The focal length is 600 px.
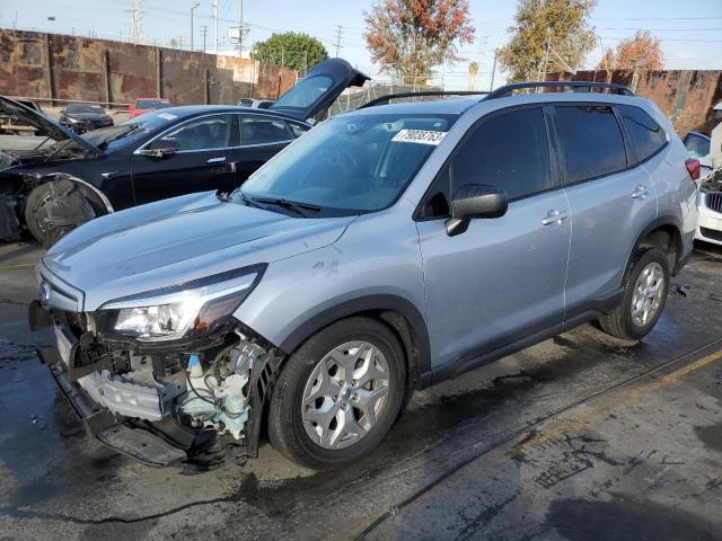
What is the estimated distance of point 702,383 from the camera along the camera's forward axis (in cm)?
409

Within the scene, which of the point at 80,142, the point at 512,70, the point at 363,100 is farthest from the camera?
the point at 512,70

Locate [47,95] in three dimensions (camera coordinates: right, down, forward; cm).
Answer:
(-1415, -793, 2711)

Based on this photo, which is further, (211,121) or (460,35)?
(460,35)

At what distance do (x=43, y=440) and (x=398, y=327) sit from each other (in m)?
1.98

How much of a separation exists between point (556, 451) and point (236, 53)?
7591 centimetres

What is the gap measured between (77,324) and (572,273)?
2.92 metres

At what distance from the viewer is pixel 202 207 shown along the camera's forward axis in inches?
143

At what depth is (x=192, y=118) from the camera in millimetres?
7266

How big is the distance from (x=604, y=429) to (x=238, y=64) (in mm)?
35265

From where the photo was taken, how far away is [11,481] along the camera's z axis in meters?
2.84

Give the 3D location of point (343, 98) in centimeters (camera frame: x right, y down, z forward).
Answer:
(-68, -674, 2348)

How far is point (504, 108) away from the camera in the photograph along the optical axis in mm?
3596

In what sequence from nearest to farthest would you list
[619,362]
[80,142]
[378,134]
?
[378,134], [619,362], [80,142]

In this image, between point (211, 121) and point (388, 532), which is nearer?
point (388, 532)

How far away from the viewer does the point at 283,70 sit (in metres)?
37.8

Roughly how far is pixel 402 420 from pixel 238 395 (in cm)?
120

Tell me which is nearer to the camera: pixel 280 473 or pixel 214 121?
pixel 280 473

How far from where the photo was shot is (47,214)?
6.45 m

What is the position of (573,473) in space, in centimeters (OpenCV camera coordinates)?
(107, 102, 301)

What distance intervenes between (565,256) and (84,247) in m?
2.81

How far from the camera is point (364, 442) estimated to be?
3047 millimetres

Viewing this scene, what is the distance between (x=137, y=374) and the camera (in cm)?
269
